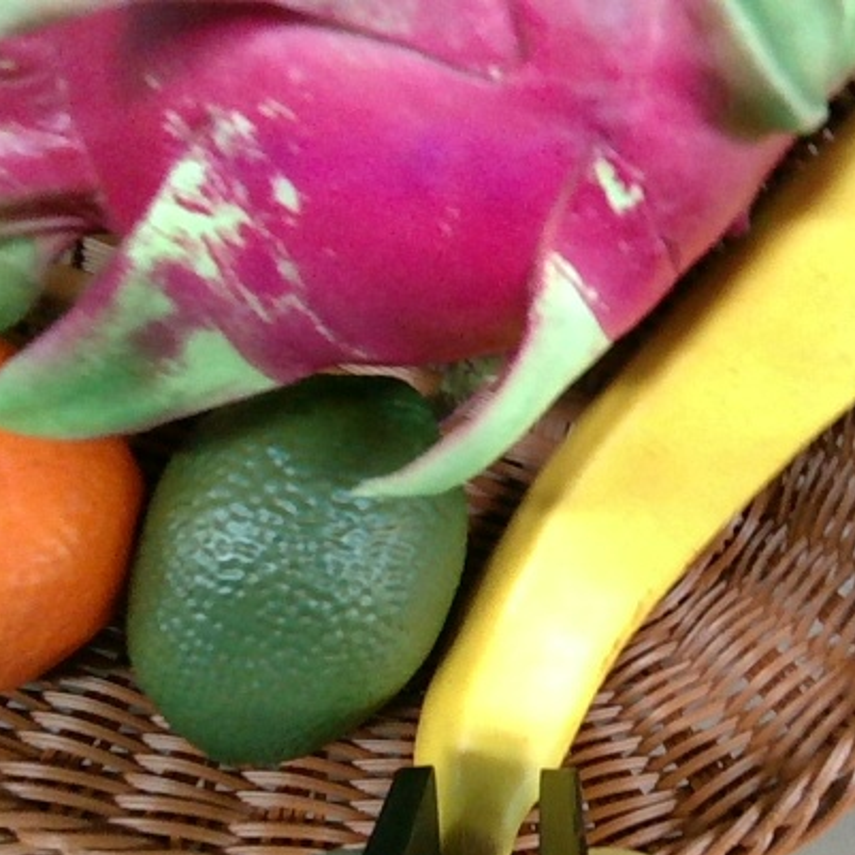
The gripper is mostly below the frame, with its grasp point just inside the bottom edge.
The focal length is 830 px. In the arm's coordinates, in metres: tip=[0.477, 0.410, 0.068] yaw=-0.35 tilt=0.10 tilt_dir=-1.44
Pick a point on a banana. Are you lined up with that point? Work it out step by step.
Banana: at (772, 384)
Going straight down, the gripper lands at: (488, 815)
Gap right in the picture ≈ 0.052 m
Gap up in the picture ≈ 0.084 m
Picture right, in the arm's axes = (cos(yaw), sin(yaw)) = (cos(-0.35), sin(-0.35)) = (0.939, -0.343)
Picture up, in the arm's axes = (-sin(yaw), cos(yaw)) = (0.343, 0.939)
Move = gap right × picture right + gap up × picture up = 0.052 × (0.939, -0.343) + 0.084 × (0.343, 0.939) = (0.078, 0.061) m
Goal = tip + move = (0.477, 0.410) + (0.078, 0.061) = (0.555, 0.471) m
Distance to move = √(0.078² + 0.061²) = 0.099 m
Lined up (within 0.02 m)? 0.099 ≥ 0.02, so no
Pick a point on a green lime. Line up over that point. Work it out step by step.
Green lime: at (293, 563)
Going straight down, the gripper lands at: (488, 815)
Gap right in the picture ≈ -0.033 m
Gap up in the picture ≈ 0.054 m
Picture right, in the arm's axes = (cos(yaw), sin(yaw)) = (cos(-0.35), sin(-0.35)) = (0.939, -0.343)
Picture up, in the arm's axes = (-sin(yaw), cos(yaw)) = (0.343, 0.939)
Move = gap right × picture right + gap up × picture up = -0.033 × (0.939, -0.343) + 0.054 × (0.343, 0.939) = (-0.012, 0.062) m
Goal = tip + move = (0.477, 0.410) + (-0.012, 0.062) = (0.465, 0.472) m
Distance to move = √((-0.012)² + 0.062²) = 0.063 m
Lined up to begin with (within 0.02 m)? 0.063 ≥ 0.02, so no
